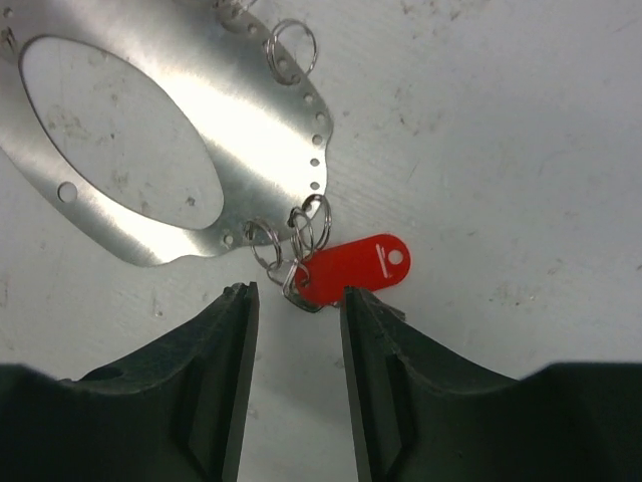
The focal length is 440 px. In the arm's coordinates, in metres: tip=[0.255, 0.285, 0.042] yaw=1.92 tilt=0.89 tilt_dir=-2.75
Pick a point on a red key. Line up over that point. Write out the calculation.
Red key: pixel (368, 263)
Where the gripper would land: (305, 284)
Offset right in the image ≈ 0.027 m
Offset up in the image ≈ 0.009 m
Image right, in the arm's axes = (cos(yaw), sin(yaw)) = (cos(1.92), sin(1.92)) = (-0.342, 0.940)
Image up, in the arm's axes = (-sin(yaw), cos(yaw)) = (-0.940, -0.342)
Move = offset right × image right + offset up × image up = 0.027 × (-0.342, 0.940) + 0.009 × (-0.940, -0.342) = (-0.018, 0.022) m
Target = tip + move = (0.255, 0.285) + (-0.018, 0.022) = (0.237, 0.307) m
Length of the move = √((-0.018)² + 0.022²) = 0.028 m
Already lined up (within 0.02 m)? 0.028 ≥ 0.02, so no
